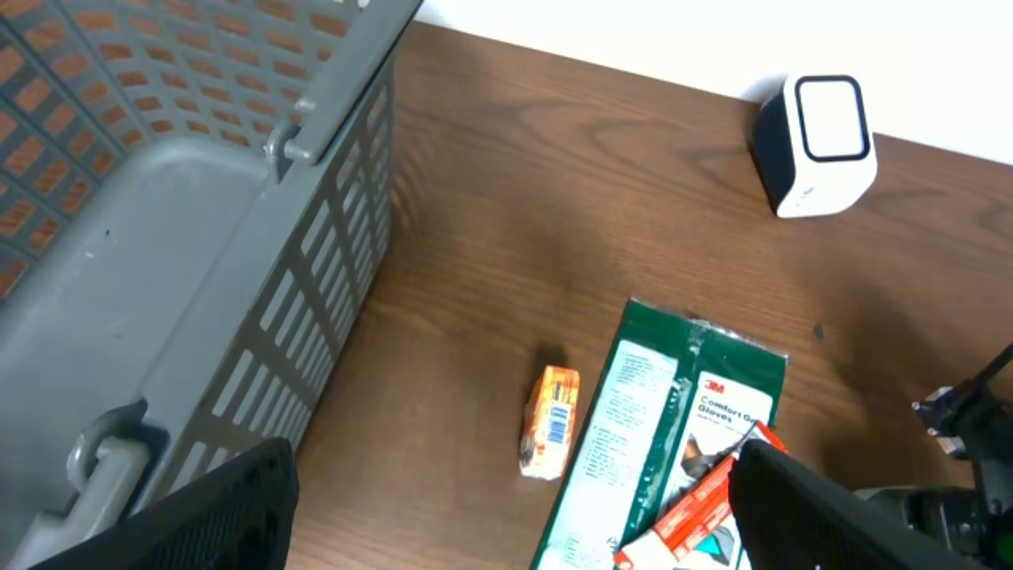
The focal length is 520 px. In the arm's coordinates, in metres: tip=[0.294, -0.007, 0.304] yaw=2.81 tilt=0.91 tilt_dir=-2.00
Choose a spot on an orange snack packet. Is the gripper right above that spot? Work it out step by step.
Orange snack packet: pixel (550, 410)
Where the gripper would land: (446, 512)
Offset right in the image ≈ 0.067 m
Offset up in the image ≈ 0.065 m
Image right, in the arm's axes = (cos(yaw), sin(yaw)) = (cos(2.81), sin(2.81)) = (-0.946, 0.326)
Image up, in the arm's axes = (-sin(yaw), cos(yaw)) = (-0.326, -0.946)
Move = offset right × image right + offset up × image up = 0.067 × (-0.946, 0.326) + 0.065 × (-0.326, -0.946) = (-0.085, -0.040) m
New position = tip + move = (0.294, -0.007) + (-0.085, -0.040) = (0.209, -0.047) m
Length of the move = √((-0.085)² + (-0.040)²) = 0.094 m
Lined up (within 0.02 m)? 0.094 ≥ 0.02, so no
